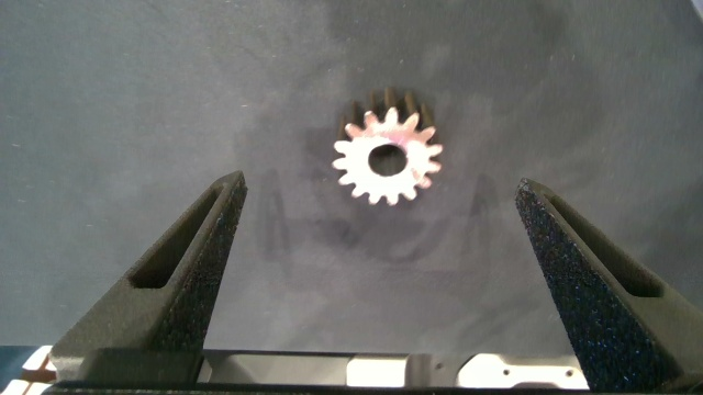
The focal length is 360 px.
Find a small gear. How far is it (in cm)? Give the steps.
Location: (391, 133)
Opposite edges: (339, 153), (430, 158)
Apparent size = √((430 - 339)² + (158 - 153)²) = 91 px
Actual size ≈ 3.5 cm
Depth = focal length × actual size / apparent size = 360 × 3.5 / 91 = 13.8 cm
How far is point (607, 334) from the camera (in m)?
0.079
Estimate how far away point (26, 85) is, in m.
0.148
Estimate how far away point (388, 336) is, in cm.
24.2
